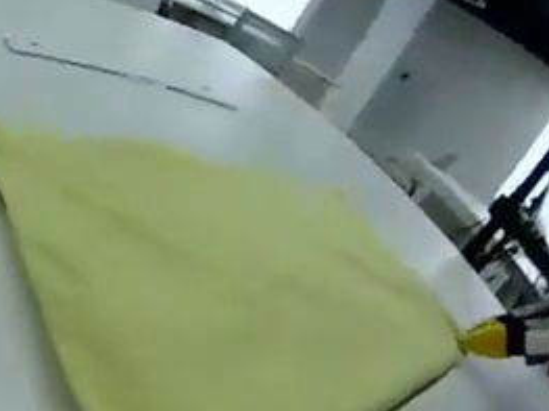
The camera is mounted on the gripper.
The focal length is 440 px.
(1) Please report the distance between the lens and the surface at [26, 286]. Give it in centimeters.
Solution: 14.7 cm
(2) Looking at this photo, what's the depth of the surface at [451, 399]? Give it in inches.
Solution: 11.8 in
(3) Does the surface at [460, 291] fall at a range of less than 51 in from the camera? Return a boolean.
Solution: True
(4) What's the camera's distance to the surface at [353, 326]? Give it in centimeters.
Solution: 26.2 cm
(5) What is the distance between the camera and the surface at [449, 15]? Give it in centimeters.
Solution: 492.1 cm
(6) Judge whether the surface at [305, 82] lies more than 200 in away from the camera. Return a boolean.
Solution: False
